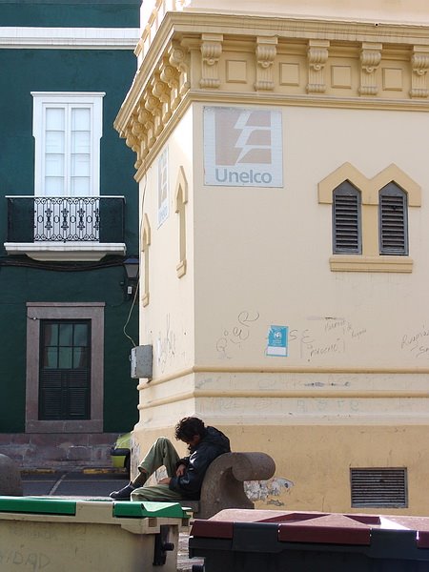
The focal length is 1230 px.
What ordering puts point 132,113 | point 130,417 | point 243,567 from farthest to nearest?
point 130,417
point 132,113
point 243,567

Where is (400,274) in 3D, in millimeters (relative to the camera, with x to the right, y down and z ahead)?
(2291, -146, 15062)

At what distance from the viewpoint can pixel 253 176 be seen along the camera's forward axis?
14.9m

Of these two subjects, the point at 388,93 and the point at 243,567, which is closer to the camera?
the point at 243,567

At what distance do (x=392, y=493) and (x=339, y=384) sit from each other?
1.43 metres

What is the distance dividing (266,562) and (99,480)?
16952mm

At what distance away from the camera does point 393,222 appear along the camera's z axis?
15.2m

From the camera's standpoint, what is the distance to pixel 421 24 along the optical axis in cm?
1534

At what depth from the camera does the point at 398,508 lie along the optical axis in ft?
47.8

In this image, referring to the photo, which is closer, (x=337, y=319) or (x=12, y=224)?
(x=337, y=319)

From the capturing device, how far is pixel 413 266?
49.5 feet

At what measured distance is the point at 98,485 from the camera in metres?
22.1

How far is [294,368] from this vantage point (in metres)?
14.6

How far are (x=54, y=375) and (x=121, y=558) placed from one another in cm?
2007

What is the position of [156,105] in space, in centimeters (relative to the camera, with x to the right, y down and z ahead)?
(-80, -250, 1698)

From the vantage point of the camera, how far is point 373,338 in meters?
14.9

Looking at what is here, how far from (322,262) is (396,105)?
222 cm

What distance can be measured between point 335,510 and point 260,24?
19.2ft

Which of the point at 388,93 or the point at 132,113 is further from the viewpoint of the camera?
the point at 132,113

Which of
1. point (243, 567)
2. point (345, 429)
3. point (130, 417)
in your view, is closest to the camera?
point (243, 567)

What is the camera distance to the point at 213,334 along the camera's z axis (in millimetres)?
14656

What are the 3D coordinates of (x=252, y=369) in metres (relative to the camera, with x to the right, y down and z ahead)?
(0.45, 0.99, 14.55)

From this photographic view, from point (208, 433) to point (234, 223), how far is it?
3296mm
